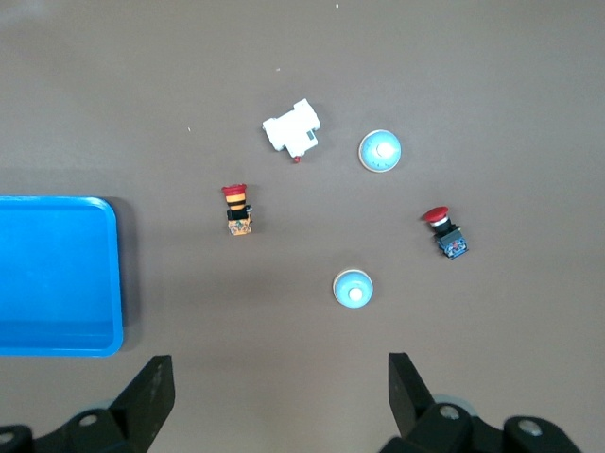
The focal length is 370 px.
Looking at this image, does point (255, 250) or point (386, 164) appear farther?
point (255, 250)

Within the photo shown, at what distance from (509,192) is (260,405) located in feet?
1.79

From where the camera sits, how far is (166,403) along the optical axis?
141 millimetres

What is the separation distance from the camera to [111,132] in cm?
57.5

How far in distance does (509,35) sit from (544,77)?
0.272ft

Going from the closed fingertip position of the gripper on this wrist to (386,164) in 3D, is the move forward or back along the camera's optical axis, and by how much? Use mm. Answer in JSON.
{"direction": "forward", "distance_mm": 385}

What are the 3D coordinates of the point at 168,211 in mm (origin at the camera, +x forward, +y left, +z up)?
(591, 220, 26)

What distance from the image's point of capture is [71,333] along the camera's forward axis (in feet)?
2.03

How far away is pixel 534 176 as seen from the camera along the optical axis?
0.57 metres

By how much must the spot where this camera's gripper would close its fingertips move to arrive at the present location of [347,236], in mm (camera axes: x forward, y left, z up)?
(427, -80, 46)

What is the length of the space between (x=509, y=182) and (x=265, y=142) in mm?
389

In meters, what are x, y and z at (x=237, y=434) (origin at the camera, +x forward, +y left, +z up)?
(0.644, 0.119, -0.367)

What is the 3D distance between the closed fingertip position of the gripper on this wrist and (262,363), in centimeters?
49.5

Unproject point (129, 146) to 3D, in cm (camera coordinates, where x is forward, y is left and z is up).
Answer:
(57.8, 27.8, 12.9)

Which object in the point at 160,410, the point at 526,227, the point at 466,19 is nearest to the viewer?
the point at 160,410

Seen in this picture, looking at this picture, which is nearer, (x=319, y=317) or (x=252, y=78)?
(x=252, y=78)

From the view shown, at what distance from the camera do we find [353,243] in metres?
0.59

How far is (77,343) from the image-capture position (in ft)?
1.98

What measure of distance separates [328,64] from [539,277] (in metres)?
0.48

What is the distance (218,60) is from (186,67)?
2.01 inches

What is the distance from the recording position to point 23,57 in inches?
22.15

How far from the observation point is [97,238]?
59.6 centimetres

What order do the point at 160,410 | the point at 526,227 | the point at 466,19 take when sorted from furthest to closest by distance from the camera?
the point at 526,227
the point at 466,19
the point at 160,410

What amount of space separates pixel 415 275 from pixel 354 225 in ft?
0.43

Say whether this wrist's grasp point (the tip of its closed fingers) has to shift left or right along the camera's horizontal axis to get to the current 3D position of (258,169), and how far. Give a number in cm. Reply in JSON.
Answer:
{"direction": "left", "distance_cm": 6.2}

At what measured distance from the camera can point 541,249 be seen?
58.7 centimetres

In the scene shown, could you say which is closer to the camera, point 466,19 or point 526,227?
point 466,19
